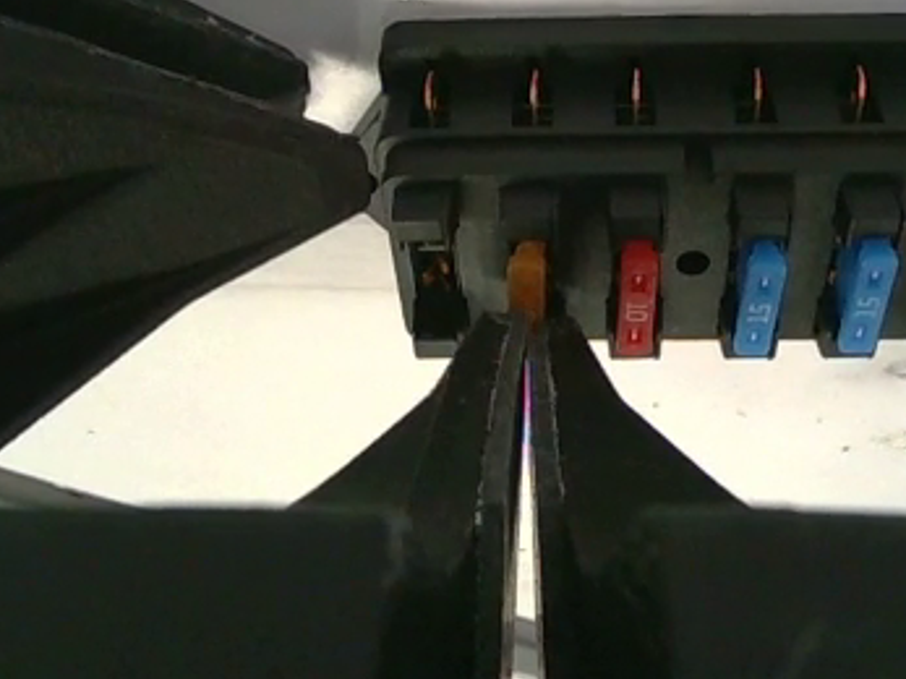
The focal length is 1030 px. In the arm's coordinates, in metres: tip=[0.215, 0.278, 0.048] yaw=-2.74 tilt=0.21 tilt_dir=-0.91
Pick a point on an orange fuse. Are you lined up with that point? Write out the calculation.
Orange fuse: at (528, 280)
Spot straight below the gripper: (511, 294)
Error right in the picture ≈ 0.003 m
Error up in the picture ≈ 0.010 m
Picture right, in the arm's axes = (cos(yaw), sin(yaw)) = (cos(-2.74), sin(-2.74)) = (-0.920, -0.391)
Picture up, in the arm's axes = (-sin(yaw), cos(yaw)) = (0.391, -0.920)
Move = error right · picture right + error up · picture up = 0.003 · (-0.920, -0.391) + 0.010 · (0.391, -0.920) = (0.001, -0.010) m
Target = tip + move = (0.215, 0.278) + (0.001, -0.010) = (0.216, 0.268) m
Length of the move = √(0.001² + (-0.010)²) = 0.010 m
Lined up (within 0.02 m)? 0.010 < 0.02, so yes
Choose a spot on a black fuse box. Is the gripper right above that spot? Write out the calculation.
Black fuse box: at (695, 139)
Spot straight below the gripper: (511, 294)
Error right in the picture ≈ 0.025 m
Error up in the picture ≈ 0.024 m
Picture right, in the arm's axes = (cos(yaw), sin(yaw)) = (cos(-2.74), sin(-2.74)) = (-0.920, -0.391)
Picture up, in the arm's axes = (-sin(yaw), cos(yaw)) = (0.391, -0.920)
Move = error right · picture right + error up · picture up = 0.025 · (-0.920, -0.391) + 0.024 · (0.391, -0.920) = (-0.014, -0.032) m
Target = tip + move = (0.215, 0.278) + (-0.014, -0.032) = (0.201, 0.246) m
Length of the move = √((-0.014)² + (-0.032)²) = 0.035 m
Lined up (within 0.02 m)? 0.035 ≥ 0.02, so no
